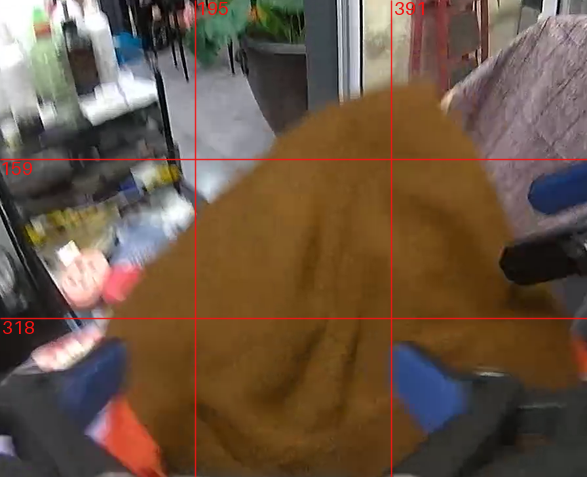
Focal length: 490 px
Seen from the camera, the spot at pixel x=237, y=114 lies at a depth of 2.8 metres.
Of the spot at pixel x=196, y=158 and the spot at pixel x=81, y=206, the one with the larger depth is the spot at pixel x=196, y=158.
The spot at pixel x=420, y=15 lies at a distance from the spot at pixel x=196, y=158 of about 1.4 metres.
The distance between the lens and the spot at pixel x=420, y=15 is 2.3 metres.
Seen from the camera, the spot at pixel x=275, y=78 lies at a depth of 2.3 metres.
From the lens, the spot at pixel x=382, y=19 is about 2.2 metres away.
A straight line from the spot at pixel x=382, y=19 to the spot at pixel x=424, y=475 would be 2.4 metres long.
